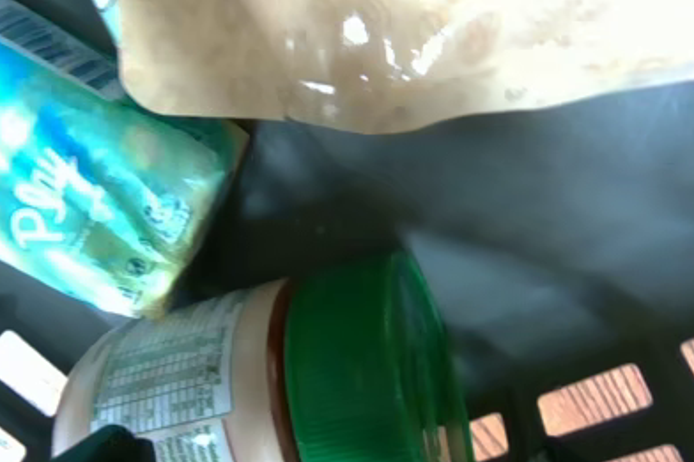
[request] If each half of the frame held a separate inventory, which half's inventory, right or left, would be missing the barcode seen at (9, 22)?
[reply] right
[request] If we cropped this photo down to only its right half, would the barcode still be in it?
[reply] no
